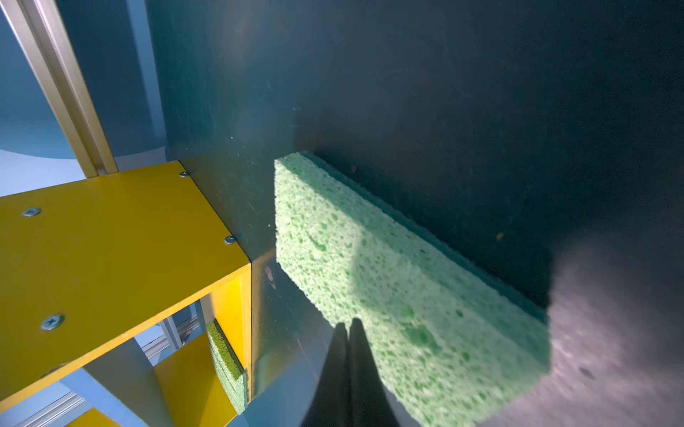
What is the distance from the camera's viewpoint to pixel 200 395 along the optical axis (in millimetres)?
539

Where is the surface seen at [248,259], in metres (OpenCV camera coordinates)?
(-0.102, 0.062, 0.256)

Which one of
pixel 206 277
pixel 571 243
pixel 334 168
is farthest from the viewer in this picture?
pixel 206 277

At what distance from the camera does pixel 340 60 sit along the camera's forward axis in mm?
99

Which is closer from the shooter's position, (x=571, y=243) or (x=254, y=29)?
(x=571, y=243)

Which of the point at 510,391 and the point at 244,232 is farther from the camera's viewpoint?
the point at 244,232

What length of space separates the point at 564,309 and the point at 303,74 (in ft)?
0.424

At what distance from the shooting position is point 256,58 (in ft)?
0.456

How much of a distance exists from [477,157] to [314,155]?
3.11 inches

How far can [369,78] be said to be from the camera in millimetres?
92

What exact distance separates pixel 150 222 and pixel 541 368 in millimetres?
322

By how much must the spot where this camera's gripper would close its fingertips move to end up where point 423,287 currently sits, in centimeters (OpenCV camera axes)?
(2.7, -2.3, -1.6)

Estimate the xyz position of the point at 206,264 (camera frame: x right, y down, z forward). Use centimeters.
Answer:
(-13.7, 6.3, 23.9)

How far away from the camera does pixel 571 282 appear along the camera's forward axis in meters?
0.067

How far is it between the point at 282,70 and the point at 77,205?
0.280 meters

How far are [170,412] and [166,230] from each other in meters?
0.503

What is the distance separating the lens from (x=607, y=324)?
65 mm

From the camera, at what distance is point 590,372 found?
0.071 m

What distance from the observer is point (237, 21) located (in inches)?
5.55

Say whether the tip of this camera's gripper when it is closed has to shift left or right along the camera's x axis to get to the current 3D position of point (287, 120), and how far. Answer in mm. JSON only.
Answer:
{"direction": "left", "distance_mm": 31}

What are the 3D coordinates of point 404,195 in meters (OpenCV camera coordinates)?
(0.024, -0.001, 0.096)

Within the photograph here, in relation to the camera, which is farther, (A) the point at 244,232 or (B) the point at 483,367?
(A) the point at 244,232

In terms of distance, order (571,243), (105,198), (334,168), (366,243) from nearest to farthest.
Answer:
(571,243) → (366,243) → (334,168) → (105,198)

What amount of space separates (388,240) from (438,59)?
0.186 ft

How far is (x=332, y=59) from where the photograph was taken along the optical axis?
101mm

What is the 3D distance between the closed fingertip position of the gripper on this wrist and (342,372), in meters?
0.027

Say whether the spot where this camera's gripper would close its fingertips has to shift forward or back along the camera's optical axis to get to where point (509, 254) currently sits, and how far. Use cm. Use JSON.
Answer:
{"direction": "back", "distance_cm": 1.8}
